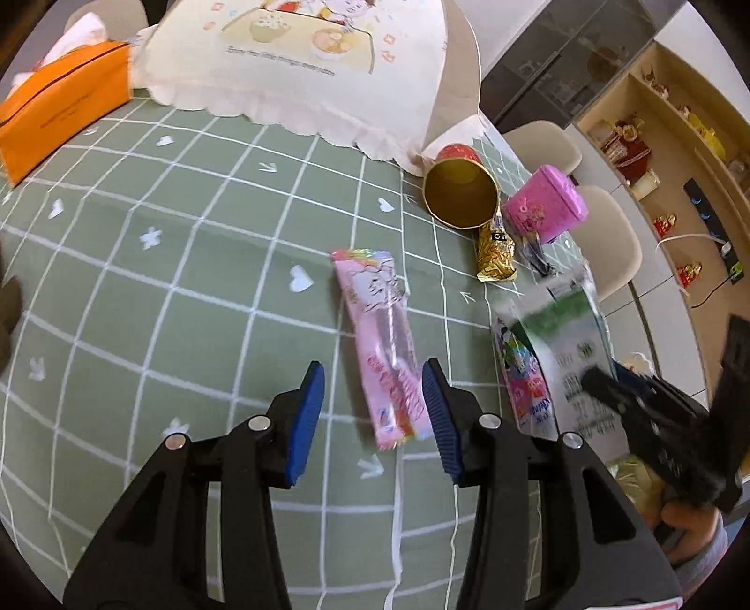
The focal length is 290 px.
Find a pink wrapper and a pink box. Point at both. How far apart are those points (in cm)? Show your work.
Pink wrapper: pixel (376, 299), depth ≈ 16.6 cm
Pink box: pixel (548, 204), depth ≈ 27.4 cm
Offset in the image plane ≈ 22.9 cm
Depth offset = 27.4 − 16.6 = 10.8 cm
Straight-line distance = √(offset in the image plane² + depth offset²) = √(22.9² + 10.8²) = 25.3 cm
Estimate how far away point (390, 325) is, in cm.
16.1
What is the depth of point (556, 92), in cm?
96.4
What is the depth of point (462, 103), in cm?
39.7
